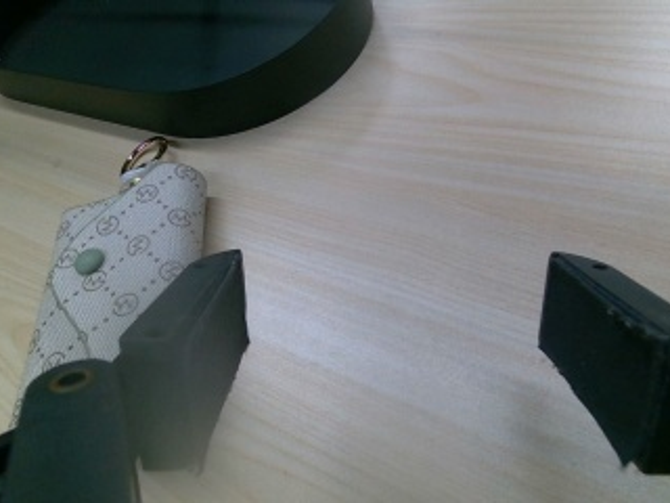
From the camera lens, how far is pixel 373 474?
13.1 centimetres

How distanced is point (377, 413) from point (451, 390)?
0.024m

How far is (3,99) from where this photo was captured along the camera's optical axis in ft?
1.003

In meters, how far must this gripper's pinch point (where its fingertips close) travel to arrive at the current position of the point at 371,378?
0.048

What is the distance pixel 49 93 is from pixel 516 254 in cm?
26.5

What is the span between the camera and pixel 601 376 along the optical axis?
7.6cm

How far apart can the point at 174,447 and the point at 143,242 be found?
11.1cm

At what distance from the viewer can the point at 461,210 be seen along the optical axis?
16.8 cm

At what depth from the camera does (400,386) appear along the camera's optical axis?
0.466 feet

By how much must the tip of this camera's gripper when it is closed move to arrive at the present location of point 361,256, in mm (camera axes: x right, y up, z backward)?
(-3, 4, -58)

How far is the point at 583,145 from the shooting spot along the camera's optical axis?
0.553ft

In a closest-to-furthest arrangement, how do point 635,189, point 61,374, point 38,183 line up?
point 61,374
point 635,189
point 38,183

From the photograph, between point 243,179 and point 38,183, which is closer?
point 243,179

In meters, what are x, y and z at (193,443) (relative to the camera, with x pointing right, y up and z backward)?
(-0.022, -0.030, -0.071)

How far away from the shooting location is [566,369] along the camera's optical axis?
8.9cm

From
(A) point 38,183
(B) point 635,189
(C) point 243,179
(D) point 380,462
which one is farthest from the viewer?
(A) point 38,183

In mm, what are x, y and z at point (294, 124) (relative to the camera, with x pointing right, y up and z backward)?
(-19, 60, -217)

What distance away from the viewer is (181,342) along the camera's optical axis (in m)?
0.067

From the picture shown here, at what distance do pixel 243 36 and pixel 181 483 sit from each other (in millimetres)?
229

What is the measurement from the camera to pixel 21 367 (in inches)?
7.22

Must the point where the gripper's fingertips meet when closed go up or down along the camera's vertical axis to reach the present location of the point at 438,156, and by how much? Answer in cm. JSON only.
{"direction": "up", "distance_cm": 4.5}

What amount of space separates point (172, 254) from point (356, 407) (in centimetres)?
8.3

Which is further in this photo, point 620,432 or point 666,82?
point 666,82

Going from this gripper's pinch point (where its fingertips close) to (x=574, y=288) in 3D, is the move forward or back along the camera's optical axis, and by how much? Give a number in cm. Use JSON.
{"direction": "back", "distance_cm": 2.8}

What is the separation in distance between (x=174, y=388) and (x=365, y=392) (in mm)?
87

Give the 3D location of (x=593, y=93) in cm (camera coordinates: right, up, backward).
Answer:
(10.5, 6.4, -18.0)

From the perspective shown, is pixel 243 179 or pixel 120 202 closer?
pixel 120 202
